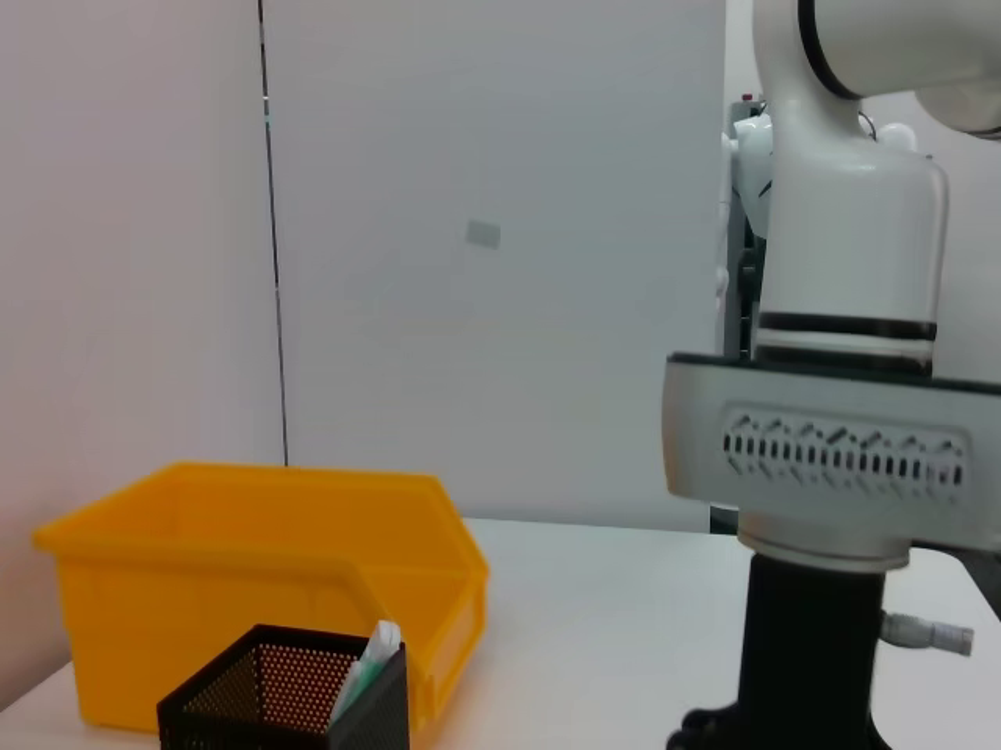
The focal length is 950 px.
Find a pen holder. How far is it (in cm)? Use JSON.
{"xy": [266, 694], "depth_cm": 41.9}
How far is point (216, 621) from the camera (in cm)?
49.6
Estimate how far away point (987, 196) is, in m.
2.56
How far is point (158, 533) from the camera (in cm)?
60.5
